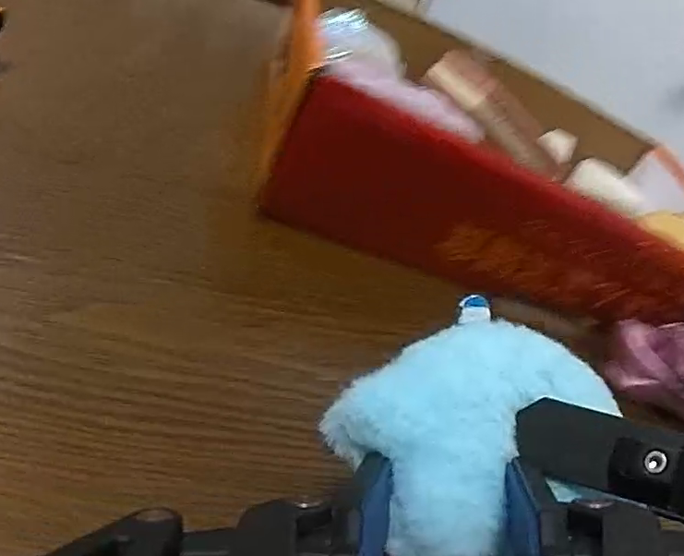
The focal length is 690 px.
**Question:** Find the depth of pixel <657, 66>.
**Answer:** 108 centimetres.

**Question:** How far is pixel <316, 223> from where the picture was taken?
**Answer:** 30 centimetres.

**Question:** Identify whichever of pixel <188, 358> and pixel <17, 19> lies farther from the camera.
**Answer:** Pixel <17, 19>.

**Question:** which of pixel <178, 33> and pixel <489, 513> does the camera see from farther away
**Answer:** Pixel <178, 33>.

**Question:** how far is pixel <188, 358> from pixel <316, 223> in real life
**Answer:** 11 centimetres.

